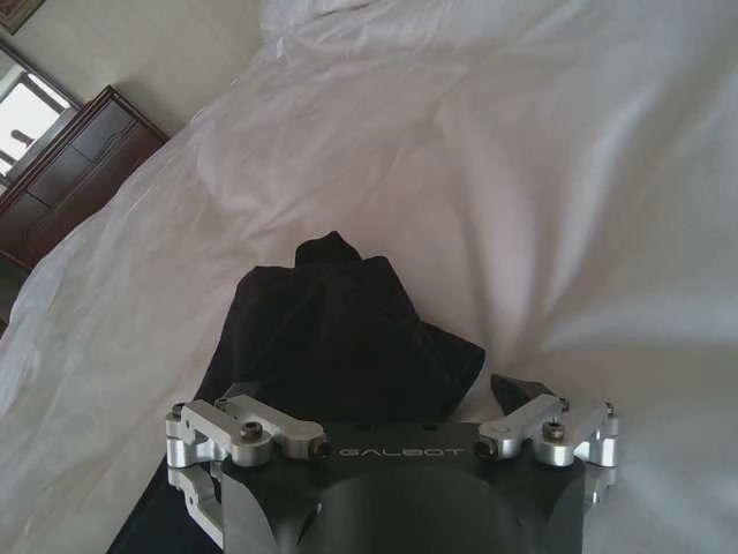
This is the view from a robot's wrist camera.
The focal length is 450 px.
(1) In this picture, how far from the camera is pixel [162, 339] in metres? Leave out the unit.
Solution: 0.446
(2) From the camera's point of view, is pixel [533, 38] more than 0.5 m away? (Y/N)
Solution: N
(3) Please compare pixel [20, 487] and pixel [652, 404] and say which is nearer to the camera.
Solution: pixel [652, 404]
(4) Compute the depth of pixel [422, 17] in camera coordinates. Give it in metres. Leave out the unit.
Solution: 0.510
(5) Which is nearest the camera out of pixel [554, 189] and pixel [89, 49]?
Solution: pixel [554, 189]
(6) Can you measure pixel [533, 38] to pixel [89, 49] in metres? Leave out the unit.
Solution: 3.314
